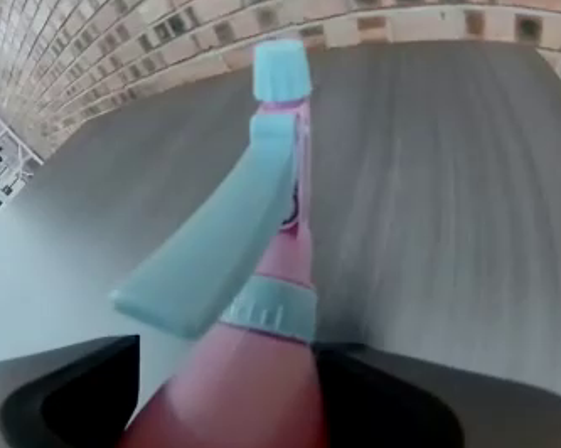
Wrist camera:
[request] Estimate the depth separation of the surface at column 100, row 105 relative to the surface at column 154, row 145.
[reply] 0.486 m
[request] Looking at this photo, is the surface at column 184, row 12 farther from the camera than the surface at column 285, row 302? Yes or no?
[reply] yes
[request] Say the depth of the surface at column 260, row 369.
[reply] 0.068 m
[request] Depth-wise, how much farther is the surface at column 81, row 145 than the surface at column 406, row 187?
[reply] 0.356 m
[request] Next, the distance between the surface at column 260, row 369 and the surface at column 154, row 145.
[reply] 0.377 m
